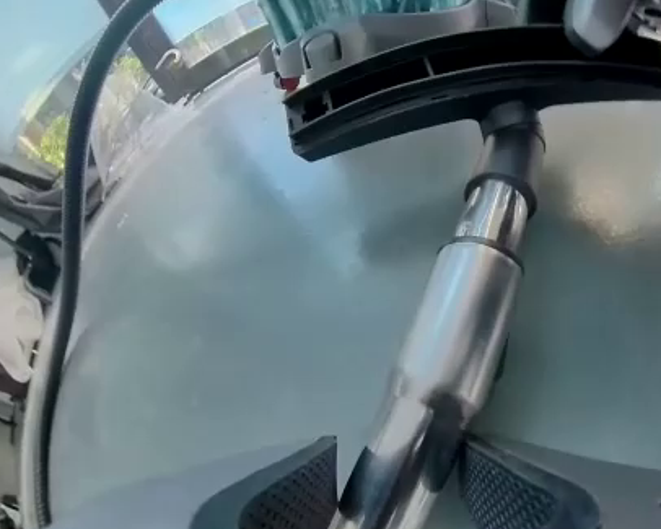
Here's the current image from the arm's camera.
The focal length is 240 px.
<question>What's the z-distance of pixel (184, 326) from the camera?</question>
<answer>205 millimetres</answer>
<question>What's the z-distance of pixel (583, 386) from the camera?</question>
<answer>65 millimetres</answer>
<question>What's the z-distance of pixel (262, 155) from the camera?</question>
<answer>317 millimetres</answer>
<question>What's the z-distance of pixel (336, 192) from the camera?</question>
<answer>209 millimetres</answer>
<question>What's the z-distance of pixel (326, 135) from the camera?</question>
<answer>146 millimetres</answer>
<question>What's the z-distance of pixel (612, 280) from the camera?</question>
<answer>81 millimetres</answer>
